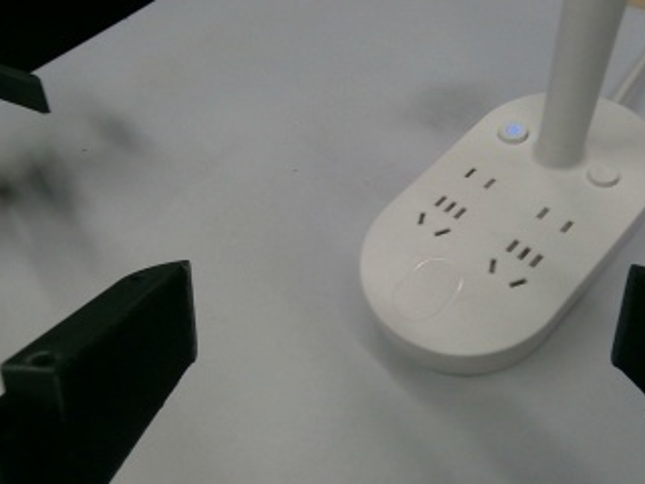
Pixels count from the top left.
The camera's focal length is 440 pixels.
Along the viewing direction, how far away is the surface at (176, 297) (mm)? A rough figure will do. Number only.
87
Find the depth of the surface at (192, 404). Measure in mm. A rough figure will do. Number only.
235
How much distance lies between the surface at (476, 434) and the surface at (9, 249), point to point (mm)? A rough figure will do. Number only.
352
